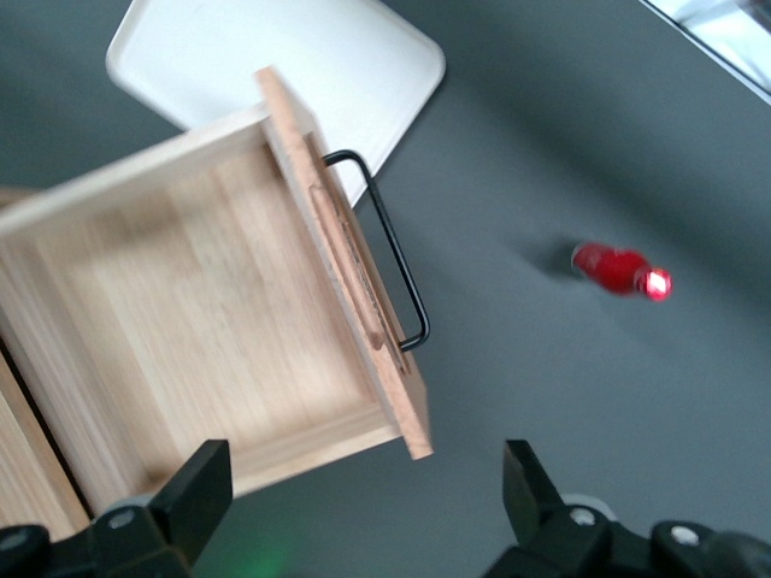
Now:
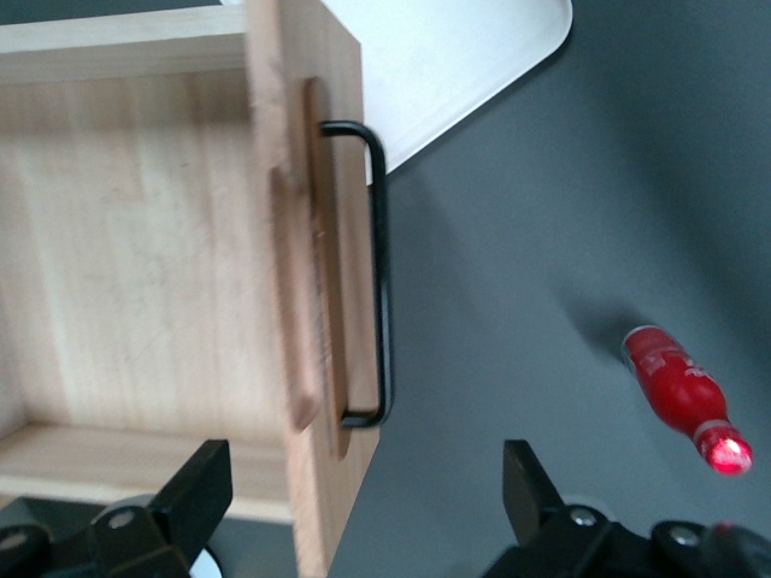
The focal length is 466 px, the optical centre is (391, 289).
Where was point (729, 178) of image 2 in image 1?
[589, 122]
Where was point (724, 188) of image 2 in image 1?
[589, 130]
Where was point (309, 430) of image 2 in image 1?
[384, 347]
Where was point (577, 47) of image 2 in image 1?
[454, 74]
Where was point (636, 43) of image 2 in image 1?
[490, 58]
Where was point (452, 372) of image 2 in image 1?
[458, 339]
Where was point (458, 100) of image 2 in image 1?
[385, 136]
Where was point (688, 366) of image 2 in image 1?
[616, 251]
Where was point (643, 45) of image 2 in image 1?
[495, 57]
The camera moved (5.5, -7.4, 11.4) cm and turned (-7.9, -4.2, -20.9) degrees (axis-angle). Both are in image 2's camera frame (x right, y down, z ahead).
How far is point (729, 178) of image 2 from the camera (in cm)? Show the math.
Same point in image 1: (589, 122)
Lens distortion: small
Corrected for the turn = (589, 122) rotated by (7.9, 4.2, 20.9) degrees = (705, 137)
Disparity in y = 137 - 178 = -41 px
Pixels from centre = 137 - 289 = -152 px
Depth = (focal length * move down - pixels from centre * move ahead) / disparity = (466 * (-7.4) - (-152) * 11.4) / (-41) = (-3448.4 - (-1732.8)) / (-41) = -1715.6 / (-41) = 41.8 cm
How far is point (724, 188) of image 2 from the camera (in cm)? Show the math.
Same point in image 1: (589, 130)
Lens distortion: small
Corrected for the turn = (589, 130) rotated by (7.9, 4.2, 20.9) degrees = (702, 145)
Disparity in y = 145 - 188 = -43 px
Pixels from centre = 145 - 289 = -144 px
Depth = (focal length * move down - pixels from centre * move ahead) / disparity = (466 * (-7.4) - (-144) * 11.4) / (-43) = (-3448.4 - (-1641.6)) / (-43) = -1806.8 / (-43) = 42.0 cm
